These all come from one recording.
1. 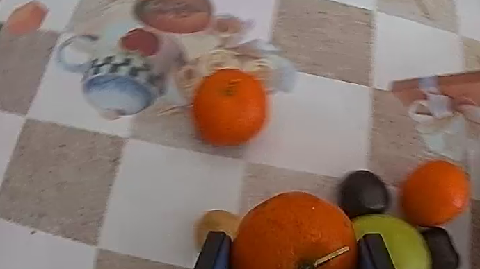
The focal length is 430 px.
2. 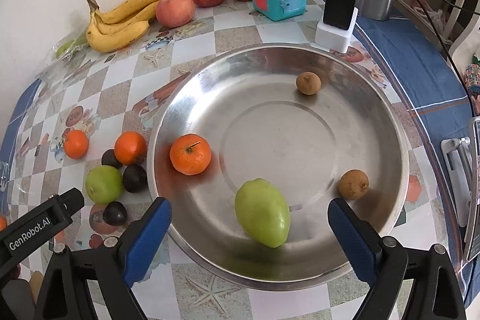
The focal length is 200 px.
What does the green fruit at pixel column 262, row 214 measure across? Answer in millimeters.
The green fruit at pixel column 262, row 214 has a width of 38 millimeters.
